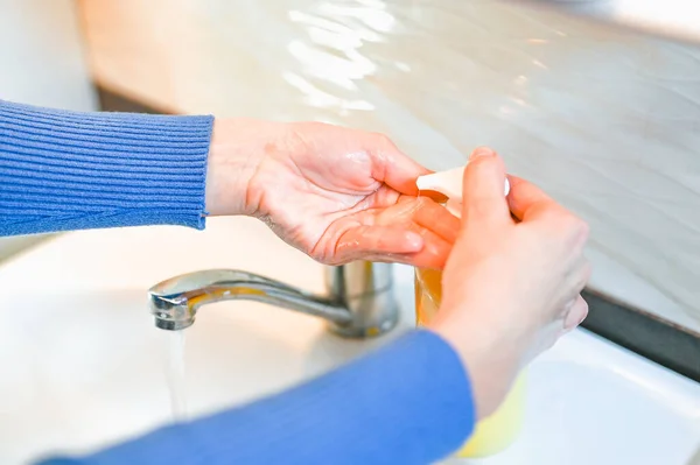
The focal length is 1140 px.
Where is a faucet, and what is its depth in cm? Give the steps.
Location: (340, 303)
Edge pixels: (148, 294), (396, 301)
Size in the image = sqrt((396 - 148)^2 + (301 - 294)^2) = 248 px
True size: about 18.0 cm
Distance from the camera = focal length * true size / size in the image = 1140 * 18.0 / 248 = 82.7 cm
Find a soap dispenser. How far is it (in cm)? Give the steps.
Location: (429, 307)
Edge pixels: (429, 176), (497, 451)
Size in the image = sqrt((497 - 429)^2 + (451 - 176)^2) = 283 px
True size: about 18.0 cm
Distance from the camera = focal length * true size / size in the image = 1140 * 18.0 / 283 = 72.5 cm
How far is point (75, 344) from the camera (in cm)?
91.5
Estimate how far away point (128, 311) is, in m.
0.926
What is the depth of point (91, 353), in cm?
91.1
